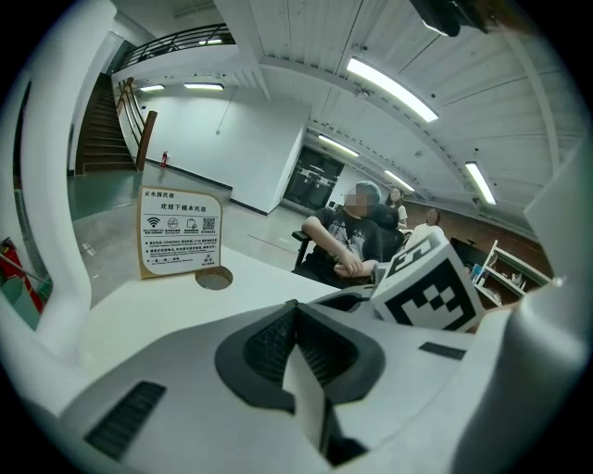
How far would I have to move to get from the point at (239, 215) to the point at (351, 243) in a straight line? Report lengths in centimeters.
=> about 253 centimeters
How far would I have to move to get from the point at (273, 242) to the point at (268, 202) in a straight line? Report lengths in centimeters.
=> about 147 centimeters
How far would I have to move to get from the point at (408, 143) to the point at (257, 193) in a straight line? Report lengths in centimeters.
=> about 367 centimeters
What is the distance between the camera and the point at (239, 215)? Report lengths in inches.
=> about 109 inches
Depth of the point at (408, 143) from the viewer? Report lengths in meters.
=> about 2.20 meters
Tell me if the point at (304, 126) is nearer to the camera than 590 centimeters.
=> yes
